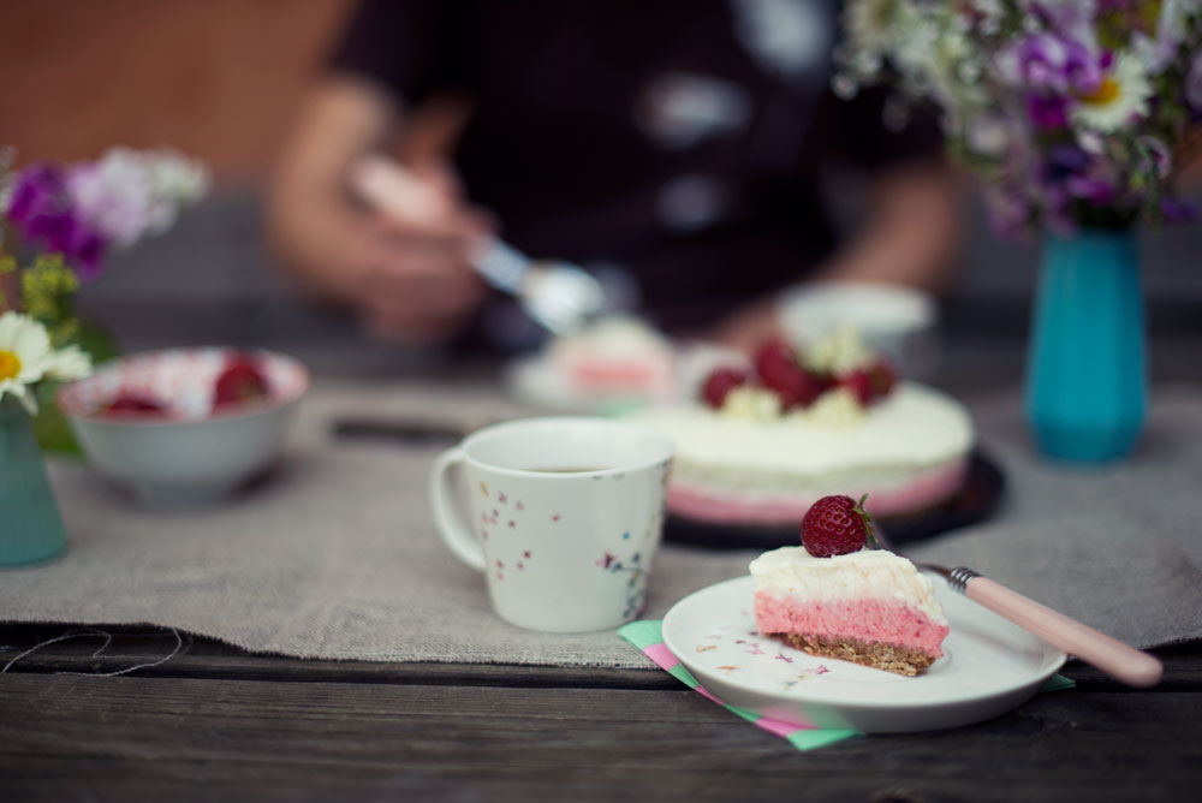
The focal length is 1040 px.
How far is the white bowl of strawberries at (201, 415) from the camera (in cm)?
101.5
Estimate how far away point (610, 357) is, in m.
1.393
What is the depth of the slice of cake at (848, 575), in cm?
65.7
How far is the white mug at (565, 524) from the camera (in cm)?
73.3
